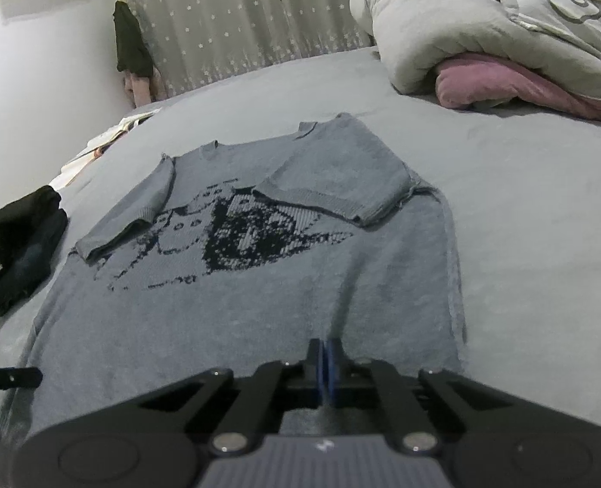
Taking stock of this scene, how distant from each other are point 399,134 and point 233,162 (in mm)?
224

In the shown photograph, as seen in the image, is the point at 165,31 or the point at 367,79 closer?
the point at 367,79

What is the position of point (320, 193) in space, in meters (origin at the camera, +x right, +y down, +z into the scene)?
(0.018, -0.047, 0.296)

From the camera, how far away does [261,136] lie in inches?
20.18

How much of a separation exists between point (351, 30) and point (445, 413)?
2.465 meters

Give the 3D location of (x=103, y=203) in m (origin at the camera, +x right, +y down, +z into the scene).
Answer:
(-0.369, -0.082, 0.516)

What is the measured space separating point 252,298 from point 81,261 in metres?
0.295

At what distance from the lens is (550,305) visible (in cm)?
14.7

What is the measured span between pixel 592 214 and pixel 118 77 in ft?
9.537

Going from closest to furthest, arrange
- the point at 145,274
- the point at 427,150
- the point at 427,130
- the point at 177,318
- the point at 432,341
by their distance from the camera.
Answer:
1. the point at 432,341
2. the point at 177,318
3. the point at 145,274
4. the point at 427,150
5. the point at 427,130

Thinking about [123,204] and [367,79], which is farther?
[367,79]

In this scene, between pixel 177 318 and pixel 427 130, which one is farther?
pixel 427 130

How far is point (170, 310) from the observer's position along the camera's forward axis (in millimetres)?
234

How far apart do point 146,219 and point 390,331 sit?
30.9 cm

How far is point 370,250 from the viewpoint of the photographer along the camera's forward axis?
8.90 inches

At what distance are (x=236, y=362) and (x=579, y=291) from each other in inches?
8.74

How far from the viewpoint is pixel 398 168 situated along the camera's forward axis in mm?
284

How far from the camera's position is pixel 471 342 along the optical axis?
149 mm

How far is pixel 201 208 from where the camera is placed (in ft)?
1.154

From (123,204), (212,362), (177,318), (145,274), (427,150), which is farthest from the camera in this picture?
(123,204)

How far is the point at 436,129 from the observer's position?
0.370 meters

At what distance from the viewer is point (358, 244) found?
0.233m

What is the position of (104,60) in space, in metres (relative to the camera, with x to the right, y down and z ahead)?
(-1.569, -1.484, 1.889)
